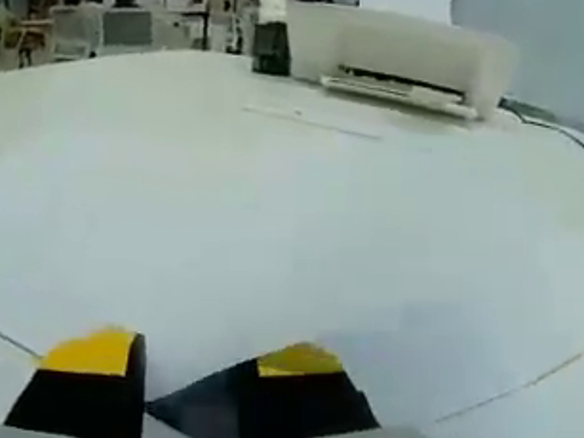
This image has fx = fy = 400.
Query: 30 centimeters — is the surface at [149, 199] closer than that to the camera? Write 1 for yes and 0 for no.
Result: 1
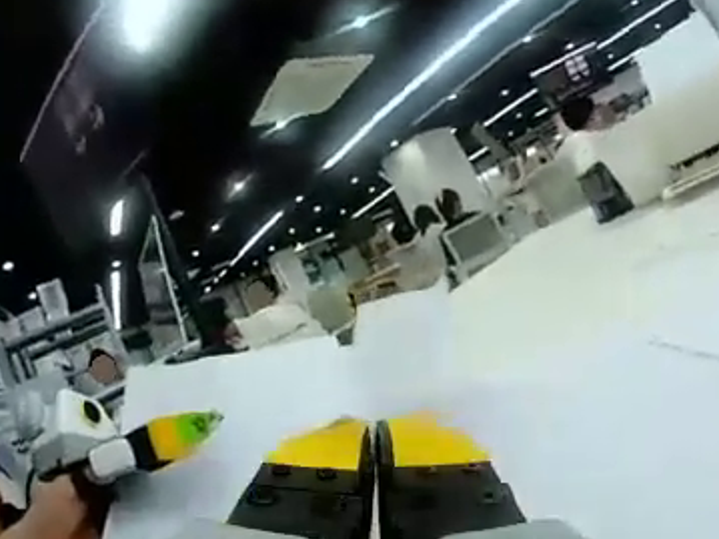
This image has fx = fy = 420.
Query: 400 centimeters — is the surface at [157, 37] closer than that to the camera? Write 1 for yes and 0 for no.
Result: 1
